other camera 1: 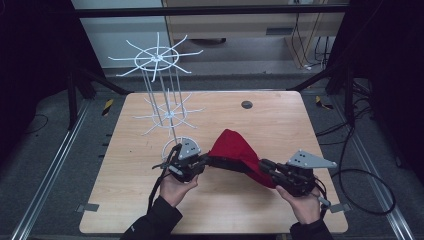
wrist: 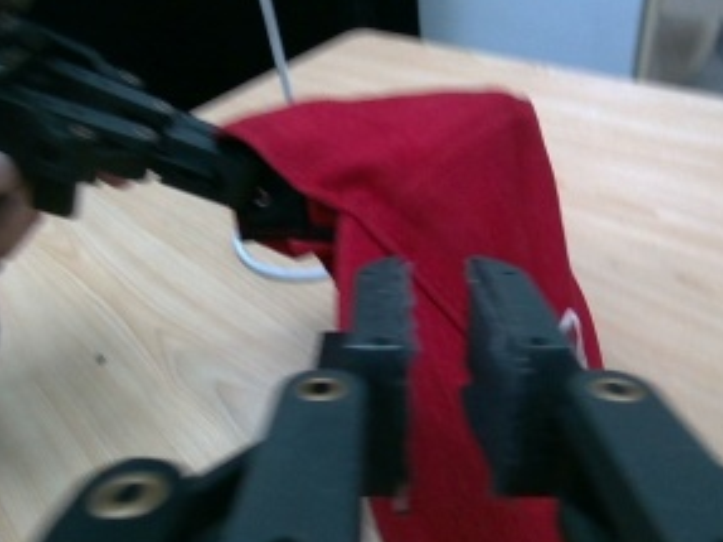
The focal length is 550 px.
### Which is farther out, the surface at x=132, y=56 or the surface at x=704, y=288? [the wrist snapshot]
Of the surface at x=132, y=56 and the surface at x=704, y=288, the more remote from the camera is the surface at x=132, y=56.

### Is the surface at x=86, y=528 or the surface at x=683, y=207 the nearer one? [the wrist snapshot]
From the camera's viewpoint, the closer of the surface at x=86, y=528 and the surface at x=683, y=207 is the surface at x=86, y=528.

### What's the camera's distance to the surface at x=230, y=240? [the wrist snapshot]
The camera's distance to the surface at x=230, y=240 comes out to 43.4 centimetres.

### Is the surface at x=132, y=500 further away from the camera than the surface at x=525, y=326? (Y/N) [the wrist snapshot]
N

